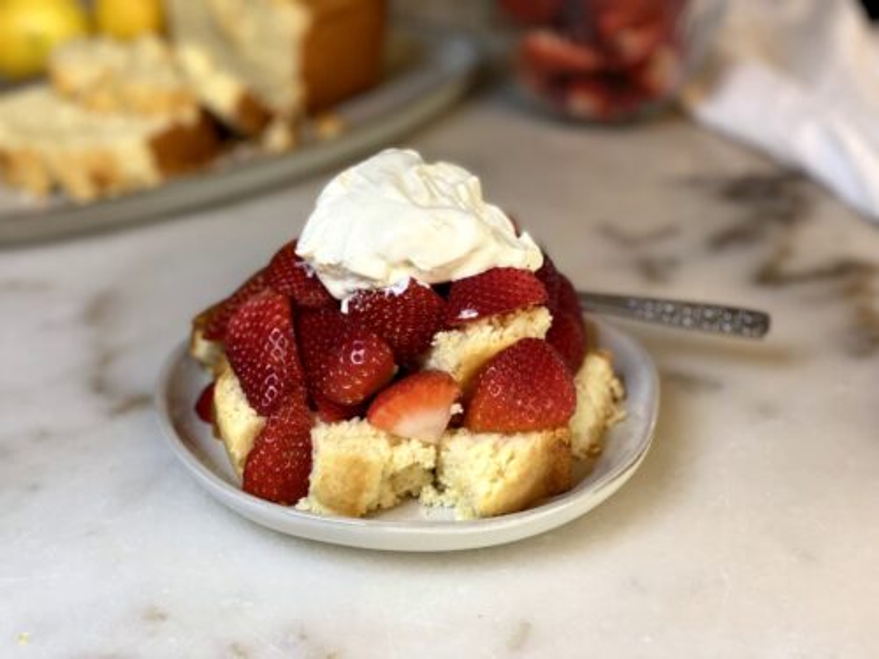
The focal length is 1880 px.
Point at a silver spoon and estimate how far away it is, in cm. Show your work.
Position in the image: (681, 313)
Endpoints: (577, 296), (769, 325)
Size in pixels = sqrt((769 - 577)^2 + (325 - 296)^2) = 194 px
True size ≈ 7.0 cm
Distance from the camera = focal length * true size / size in pixels = 1880 * 7.0 / 194 = 67.8 cm
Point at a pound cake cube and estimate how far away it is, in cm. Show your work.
Position in the image: (500, 471)
Endpoints: (422, 492), (570, 457)
Size in pixels = sqrt((570 - 422)^2 + (492 - 457)^2) = 152 px
True size ≈ 4.6 cm
Distance from the camera = focal length * true size / size in pixels = 1880 * 4.6 / 152 = 56.9 cm
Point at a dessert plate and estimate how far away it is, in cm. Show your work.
Position in the image: (414, 515)
Endpoints: (192, 473), (642, 459)
Size in pixels = sqrt((642 - 192)^2 + (473 - 459)^2) = 450 px
True size ≈ 14.0 cm
Distance from the camera = focal length * true size / size in pixels = 1880 * 14.0 / 450 = 58.5 cm
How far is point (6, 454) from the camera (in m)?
0.642
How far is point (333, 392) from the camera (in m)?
0.578
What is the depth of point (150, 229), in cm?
82.6
